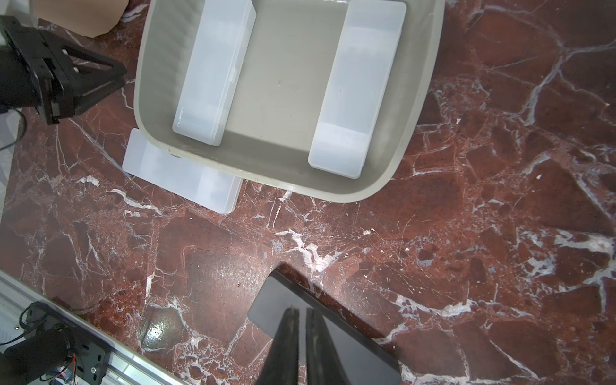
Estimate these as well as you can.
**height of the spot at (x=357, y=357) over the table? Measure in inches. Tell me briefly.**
The spot at (x=357, y=357) is 1.0 inches above the table.

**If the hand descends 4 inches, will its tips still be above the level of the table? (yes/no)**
Yes.

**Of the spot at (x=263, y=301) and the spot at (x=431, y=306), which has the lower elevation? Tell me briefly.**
Of the spot at (x=263, y=301) and the spot at (x=431, y=306), the spot at (x=431, y=306) is lower.

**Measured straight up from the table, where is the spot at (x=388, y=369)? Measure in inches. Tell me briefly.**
The spot at (x=388, y=369) is 1.0 inches above the table.

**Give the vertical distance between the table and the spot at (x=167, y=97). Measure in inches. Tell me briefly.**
The spot at (x=167, y=97) is 1.0 inches above the table.

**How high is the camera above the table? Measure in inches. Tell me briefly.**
The lens's height over the table is 11.7 inches.

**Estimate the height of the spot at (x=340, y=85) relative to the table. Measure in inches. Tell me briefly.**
Measured up from the table, the spot at (x=340, y=85) is at 1.0 inches.

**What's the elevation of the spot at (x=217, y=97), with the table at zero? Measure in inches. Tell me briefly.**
The spot at (x=217, y=97) is 1.1 inches above the table.

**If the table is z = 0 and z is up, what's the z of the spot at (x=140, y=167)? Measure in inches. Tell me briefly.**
Relative to the table, the height of the spot at (x=140, y=167) is 1.0 inches.

